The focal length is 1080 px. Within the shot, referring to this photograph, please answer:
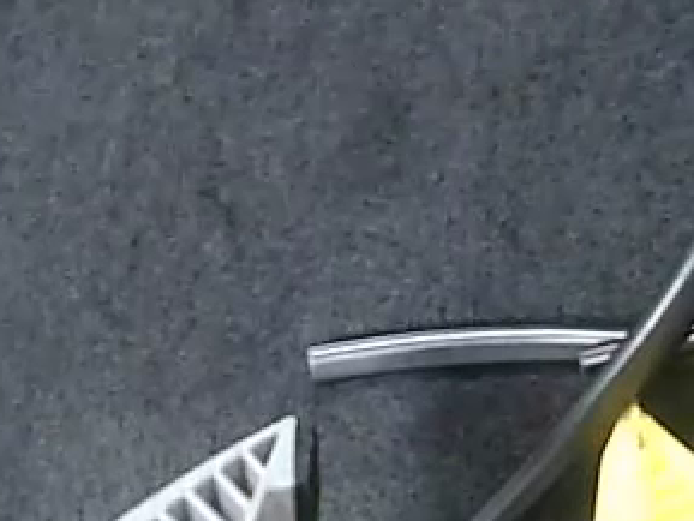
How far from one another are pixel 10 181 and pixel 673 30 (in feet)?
0.320

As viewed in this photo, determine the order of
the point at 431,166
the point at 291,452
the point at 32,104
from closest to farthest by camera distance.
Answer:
the point at 291,452, the point at 431,166, the point at 32,104

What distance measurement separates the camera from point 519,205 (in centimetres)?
13.5

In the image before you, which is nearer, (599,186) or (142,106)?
(599,186)

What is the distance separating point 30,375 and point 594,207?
0.087m

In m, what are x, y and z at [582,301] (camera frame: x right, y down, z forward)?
(0.029, 0.005, 0.131)

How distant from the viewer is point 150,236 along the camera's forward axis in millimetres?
156

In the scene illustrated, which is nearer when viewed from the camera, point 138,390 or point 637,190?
point 637,190

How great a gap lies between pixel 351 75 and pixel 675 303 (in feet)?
0.168

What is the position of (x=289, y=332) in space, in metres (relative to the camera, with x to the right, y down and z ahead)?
(-0.008, 0.010, 0.147)

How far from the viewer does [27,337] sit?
0.164 metres

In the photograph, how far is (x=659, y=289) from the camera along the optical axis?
0.418 ft

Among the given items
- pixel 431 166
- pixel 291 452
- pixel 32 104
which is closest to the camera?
pixel 291 452

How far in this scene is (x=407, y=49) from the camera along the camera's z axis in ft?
0.463

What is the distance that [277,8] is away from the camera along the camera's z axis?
14.9cm

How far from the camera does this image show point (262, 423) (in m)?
0.149

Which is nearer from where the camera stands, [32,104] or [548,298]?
[548,298]

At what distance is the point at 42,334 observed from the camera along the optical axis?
0.163 m

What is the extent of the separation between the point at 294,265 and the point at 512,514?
0.044 metres

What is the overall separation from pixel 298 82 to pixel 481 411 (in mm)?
50

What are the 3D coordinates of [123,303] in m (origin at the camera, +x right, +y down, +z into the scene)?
(-0.032, 0.006, 0.158)

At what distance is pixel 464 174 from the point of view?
0.138m

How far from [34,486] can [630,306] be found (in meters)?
0.092
